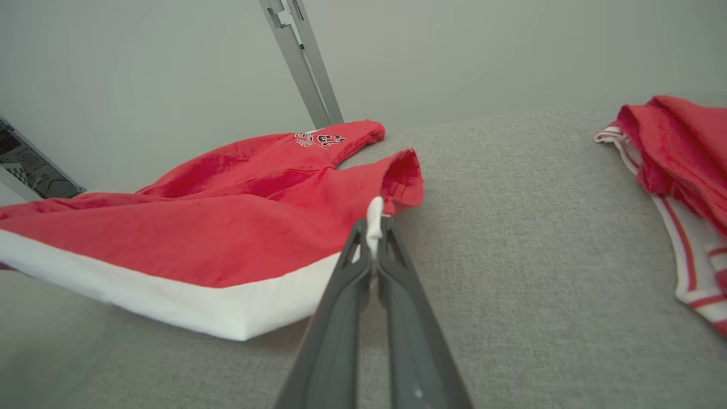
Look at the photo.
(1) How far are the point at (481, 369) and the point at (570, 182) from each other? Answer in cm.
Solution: 15.3 centimeters.
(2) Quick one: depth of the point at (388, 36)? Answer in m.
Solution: 0.530 meters.
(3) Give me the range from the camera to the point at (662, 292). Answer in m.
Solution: 0.136 meters.
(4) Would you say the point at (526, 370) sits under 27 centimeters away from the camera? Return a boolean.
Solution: True
